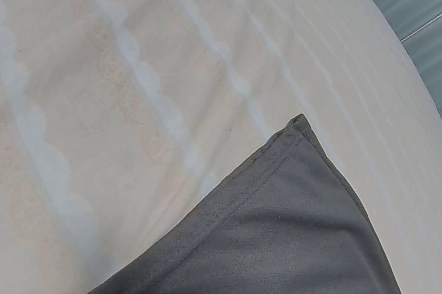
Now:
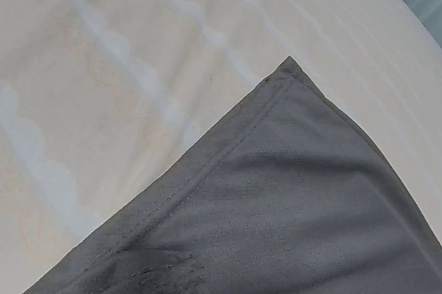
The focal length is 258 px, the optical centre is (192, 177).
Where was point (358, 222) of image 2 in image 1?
[337, 276]
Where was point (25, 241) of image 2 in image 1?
[44, 273]
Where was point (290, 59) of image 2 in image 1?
[302, 116]
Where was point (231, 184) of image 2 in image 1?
[236, 236]
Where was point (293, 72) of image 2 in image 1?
[303, 130]
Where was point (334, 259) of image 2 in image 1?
out of view
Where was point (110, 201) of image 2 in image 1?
[129, 242]
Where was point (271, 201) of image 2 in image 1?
[268, 254]
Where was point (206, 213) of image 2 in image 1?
[212, 262]
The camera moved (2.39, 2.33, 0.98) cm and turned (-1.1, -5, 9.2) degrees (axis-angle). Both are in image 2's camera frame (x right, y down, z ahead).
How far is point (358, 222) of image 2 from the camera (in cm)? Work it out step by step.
In image 1: (337, 276)
Lens distortion: too large to triangulate
Estimated depth ≈ 16.4 cm
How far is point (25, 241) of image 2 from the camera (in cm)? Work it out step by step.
In image 1: (44, 273)
Lens distortion: too large to triangulate
Estimated depth ≈ 10.2 cm
